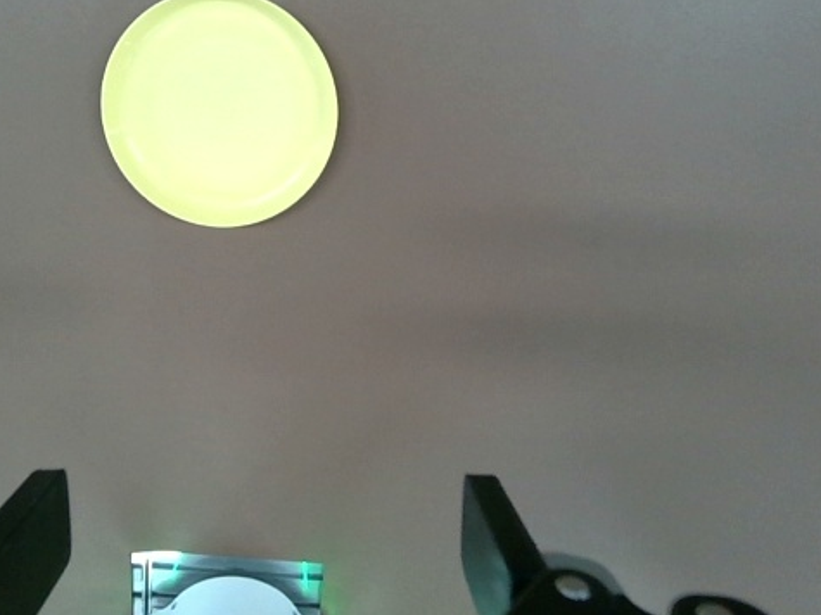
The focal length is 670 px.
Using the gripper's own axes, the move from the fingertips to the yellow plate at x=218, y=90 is 6.4 centimetres to the left, 14.1 centimetres up and 38.6 centimetres forward.
